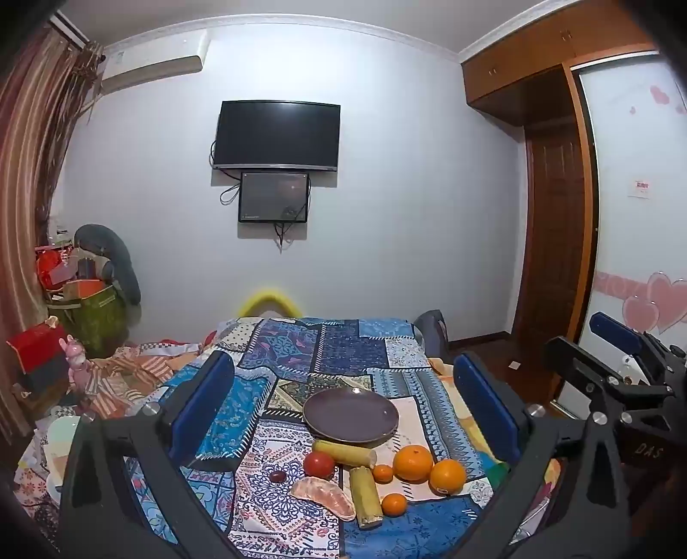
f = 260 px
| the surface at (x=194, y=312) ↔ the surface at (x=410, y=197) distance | 1.57 m. |
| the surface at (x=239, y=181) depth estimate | 1.32 m. |
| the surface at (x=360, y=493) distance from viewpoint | 0.27 m. |
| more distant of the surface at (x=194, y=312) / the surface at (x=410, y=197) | The surface at (x=410, y=197). |
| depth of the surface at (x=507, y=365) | 1.73 m. |
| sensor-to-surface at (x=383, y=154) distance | 1.56 m. |
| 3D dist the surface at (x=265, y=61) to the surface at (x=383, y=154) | 1.02 m. |
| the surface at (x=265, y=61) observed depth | 1.23 m. |
